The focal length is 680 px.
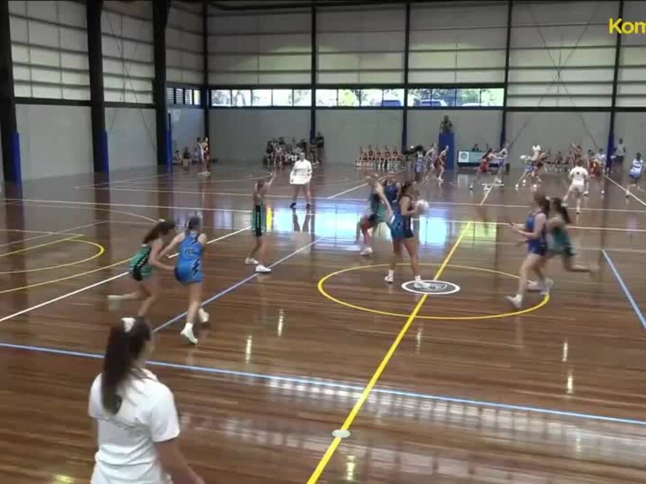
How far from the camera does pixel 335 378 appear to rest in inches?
307

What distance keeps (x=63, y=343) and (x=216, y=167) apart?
33.2 metres

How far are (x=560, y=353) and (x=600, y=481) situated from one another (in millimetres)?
3290

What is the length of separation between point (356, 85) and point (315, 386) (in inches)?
1504

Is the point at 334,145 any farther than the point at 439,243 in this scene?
Yes

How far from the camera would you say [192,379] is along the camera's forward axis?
768 centimetres

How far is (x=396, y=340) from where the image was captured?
9.15 meters

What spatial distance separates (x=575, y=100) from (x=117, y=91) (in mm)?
26781

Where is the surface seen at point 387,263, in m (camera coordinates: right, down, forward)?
(1.34, 0.45, 13.97)

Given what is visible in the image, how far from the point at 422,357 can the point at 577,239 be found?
10124 mm

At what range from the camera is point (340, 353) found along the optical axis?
865 centimetres

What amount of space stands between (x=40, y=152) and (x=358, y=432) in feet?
100.0

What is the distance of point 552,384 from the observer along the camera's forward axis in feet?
25.1

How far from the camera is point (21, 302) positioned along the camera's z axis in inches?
425

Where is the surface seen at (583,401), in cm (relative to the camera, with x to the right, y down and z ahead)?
(276, 169, 719)

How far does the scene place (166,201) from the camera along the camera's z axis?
78.6ft

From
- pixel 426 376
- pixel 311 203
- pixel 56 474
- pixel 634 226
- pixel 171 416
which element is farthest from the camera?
pixel 311 203

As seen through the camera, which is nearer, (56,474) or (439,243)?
(56,474)

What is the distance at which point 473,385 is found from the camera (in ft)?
24.9

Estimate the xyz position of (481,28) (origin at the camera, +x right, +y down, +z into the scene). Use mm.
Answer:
(9634, -12989, 41213)

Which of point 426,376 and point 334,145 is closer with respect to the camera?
point 426,376

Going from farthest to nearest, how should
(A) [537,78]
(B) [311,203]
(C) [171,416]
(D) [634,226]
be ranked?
(A) [537,78]
(B) [311,203]
(D) [634,226]
(C) [171,416]

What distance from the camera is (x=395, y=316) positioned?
33.6 feet
